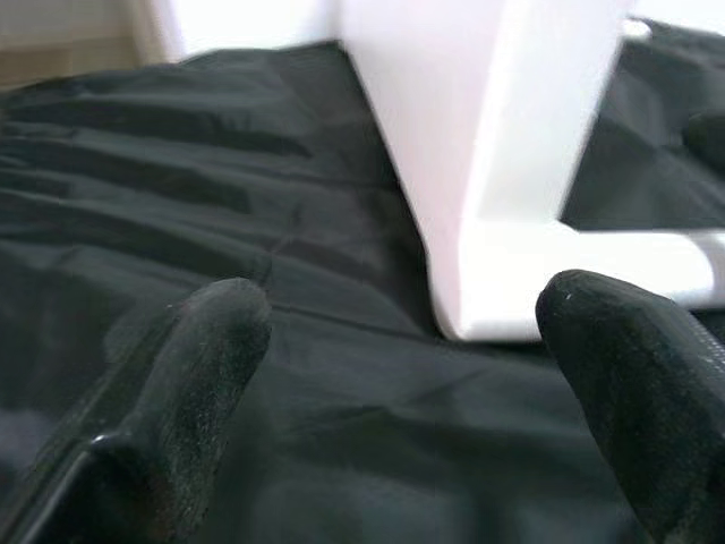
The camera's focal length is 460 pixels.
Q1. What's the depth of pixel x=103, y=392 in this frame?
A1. The camera is 6.1 centimeters from pixel x=103, y=392.

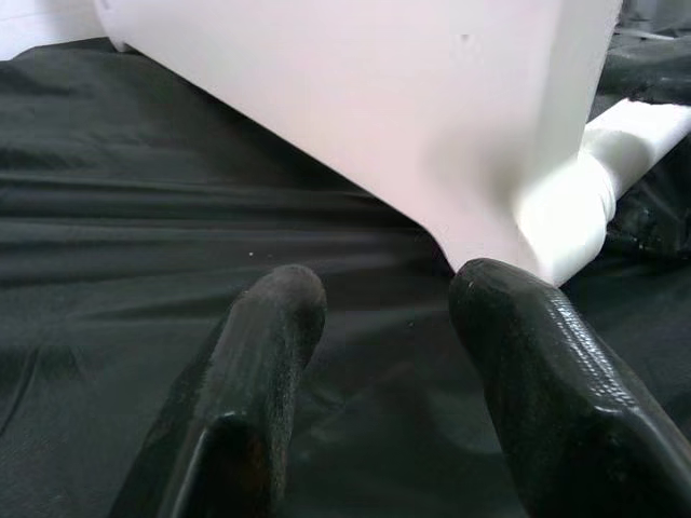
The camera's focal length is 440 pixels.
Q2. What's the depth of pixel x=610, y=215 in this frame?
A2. The camera is 17.6 centimeters from pixel x=610, y=215.

